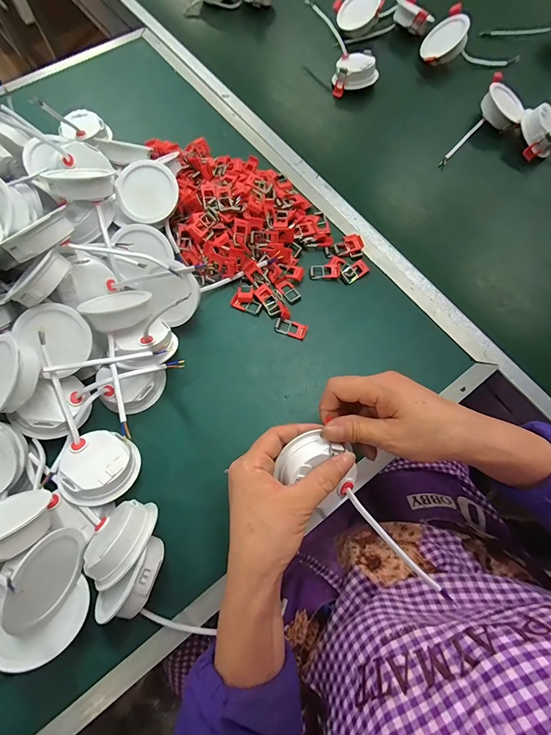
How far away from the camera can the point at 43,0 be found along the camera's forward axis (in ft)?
3.517

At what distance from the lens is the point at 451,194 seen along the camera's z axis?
0.499 meters

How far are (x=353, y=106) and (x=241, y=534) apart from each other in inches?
25.25

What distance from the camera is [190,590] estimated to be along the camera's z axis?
0.312m

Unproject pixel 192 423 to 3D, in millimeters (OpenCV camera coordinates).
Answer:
(-90, 60, 372)

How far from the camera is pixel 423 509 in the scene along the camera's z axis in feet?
1.399

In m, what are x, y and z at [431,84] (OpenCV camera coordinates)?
(0.268, -0.484, 0.590)

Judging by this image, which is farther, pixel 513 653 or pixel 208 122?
pixel 208 122

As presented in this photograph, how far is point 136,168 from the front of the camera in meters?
0.404

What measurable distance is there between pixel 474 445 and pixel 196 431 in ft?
0.848

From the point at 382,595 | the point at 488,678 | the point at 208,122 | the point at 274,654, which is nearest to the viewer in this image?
the point at 488,678

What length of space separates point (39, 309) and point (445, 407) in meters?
0.377

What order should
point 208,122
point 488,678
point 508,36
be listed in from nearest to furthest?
point 488,678, point 208,122, point 508,36

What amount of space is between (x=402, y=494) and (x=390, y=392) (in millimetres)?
240

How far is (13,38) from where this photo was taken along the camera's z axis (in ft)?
4.968

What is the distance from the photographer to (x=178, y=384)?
0.386 m

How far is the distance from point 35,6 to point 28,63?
0.696 m

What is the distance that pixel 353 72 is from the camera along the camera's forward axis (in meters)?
0.539

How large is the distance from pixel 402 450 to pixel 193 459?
0.685ft

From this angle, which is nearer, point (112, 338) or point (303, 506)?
point (303, 506)

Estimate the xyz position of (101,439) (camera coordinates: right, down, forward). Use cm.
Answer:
(-17.0, 7.0, 33.7)

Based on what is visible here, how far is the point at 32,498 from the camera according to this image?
0.283 m

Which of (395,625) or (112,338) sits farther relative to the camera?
(112,338)
